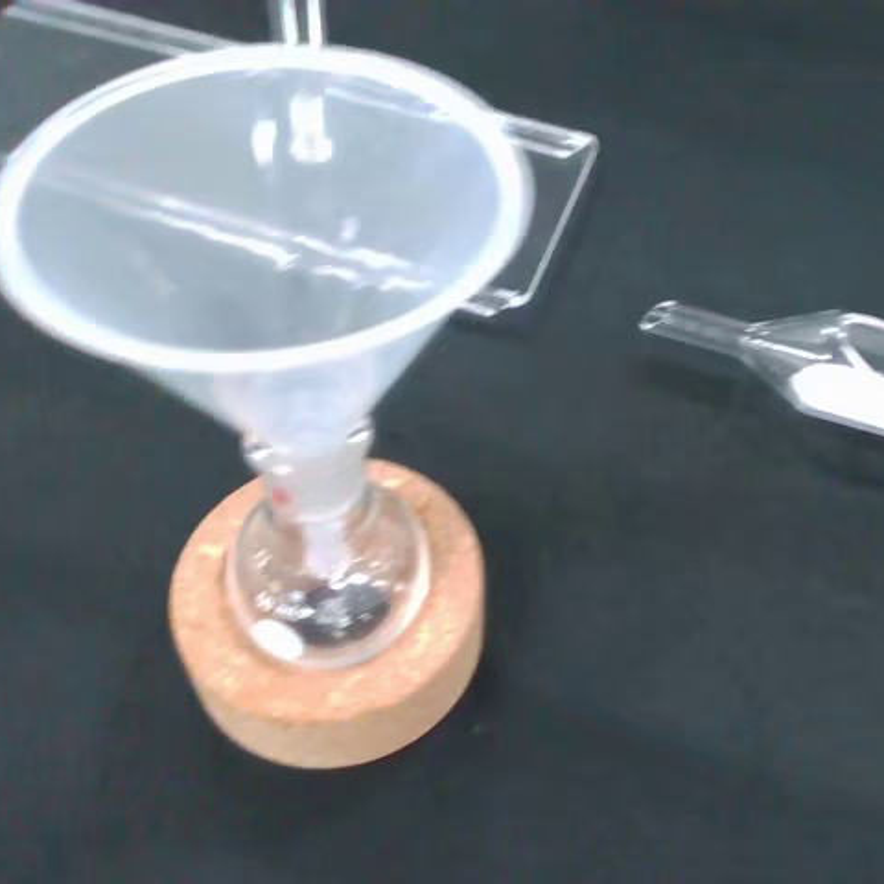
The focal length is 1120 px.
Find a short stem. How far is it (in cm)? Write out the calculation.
Location: (687, 326)
Endpoints: (647, 313), (742, 340)
Apparent size = √((742 - 647)² + (340 - 313)²) = 99 px
True size ≈ 3.5 cm
Depth = focal length × true size / apparent size = 1120 × 3.5 / 99 = 39.6 cm
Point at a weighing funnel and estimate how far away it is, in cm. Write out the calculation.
Location: (818, 365)
Endpoints: (789, 404), (816, 314)
Apparent size = √((816 - 789)² + (404 - 314)²) = 94 px
True size ≈ 3.3 cm
Depth = focal length × true size / apparent size = 1120 × 3.3 / 94 = 39.3 cm
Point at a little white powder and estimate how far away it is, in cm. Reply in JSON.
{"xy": [844, 391], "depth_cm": 37.2}
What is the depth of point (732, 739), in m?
0.306
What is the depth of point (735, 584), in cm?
33.4
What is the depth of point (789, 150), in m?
0.456
